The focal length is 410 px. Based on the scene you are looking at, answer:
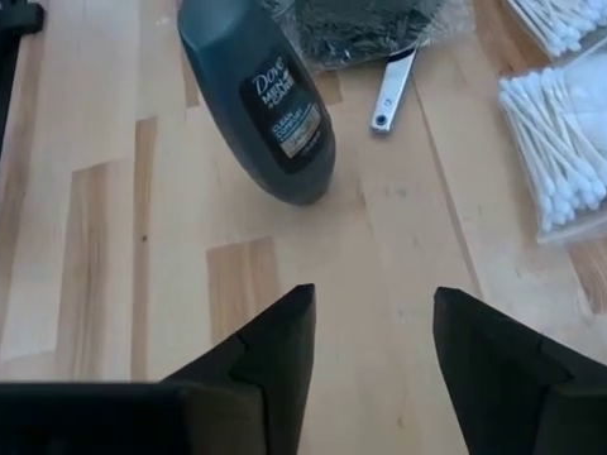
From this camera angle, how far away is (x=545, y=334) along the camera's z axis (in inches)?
6.77

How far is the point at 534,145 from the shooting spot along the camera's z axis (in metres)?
0.19

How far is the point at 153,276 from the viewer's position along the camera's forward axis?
22.9cm

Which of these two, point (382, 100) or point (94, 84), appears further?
point (94, 84)

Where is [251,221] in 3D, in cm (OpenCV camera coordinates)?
(-2.8, -0.3, 22.8)

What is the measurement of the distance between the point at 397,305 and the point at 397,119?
106mm

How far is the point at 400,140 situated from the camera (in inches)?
8.84

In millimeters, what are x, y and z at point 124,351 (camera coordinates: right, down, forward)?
(-91, 64, 217)

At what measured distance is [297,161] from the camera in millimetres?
178

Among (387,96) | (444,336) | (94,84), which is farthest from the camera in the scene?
(94,84)

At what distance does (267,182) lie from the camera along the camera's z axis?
0.614 ft

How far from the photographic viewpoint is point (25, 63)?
1.053 ft

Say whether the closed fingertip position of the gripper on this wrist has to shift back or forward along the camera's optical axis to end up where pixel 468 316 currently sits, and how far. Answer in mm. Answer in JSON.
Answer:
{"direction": "back", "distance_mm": 26}

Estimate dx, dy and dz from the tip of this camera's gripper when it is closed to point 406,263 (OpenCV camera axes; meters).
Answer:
(0.031, -0.001, 0.091)

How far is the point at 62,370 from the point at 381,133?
0.21 metres

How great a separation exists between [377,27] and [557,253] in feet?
0.50

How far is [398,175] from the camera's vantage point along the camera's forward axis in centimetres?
21.7

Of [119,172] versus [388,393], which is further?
[119,172]

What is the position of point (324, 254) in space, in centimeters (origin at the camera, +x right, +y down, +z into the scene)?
(1.1, 1.4, 21.1)

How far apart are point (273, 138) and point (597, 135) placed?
0.468 ft

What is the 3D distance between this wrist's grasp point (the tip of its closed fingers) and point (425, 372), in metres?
0.09

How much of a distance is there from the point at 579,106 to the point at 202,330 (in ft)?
0.70

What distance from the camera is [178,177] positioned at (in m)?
0.25

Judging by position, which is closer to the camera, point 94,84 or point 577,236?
point 577,236

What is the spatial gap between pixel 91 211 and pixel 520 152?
244 millimetres

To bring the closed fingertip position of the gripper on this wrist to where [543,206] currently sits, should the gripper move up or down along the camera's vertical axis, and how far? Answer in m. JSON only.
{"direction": "up", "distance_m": 0.028}

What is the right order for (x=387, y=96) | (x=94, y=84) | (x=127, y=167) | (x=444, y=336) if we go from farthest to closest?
(x=94, y=84), (x=127, y=167), (x=387, y=96), (x=444, y=336)
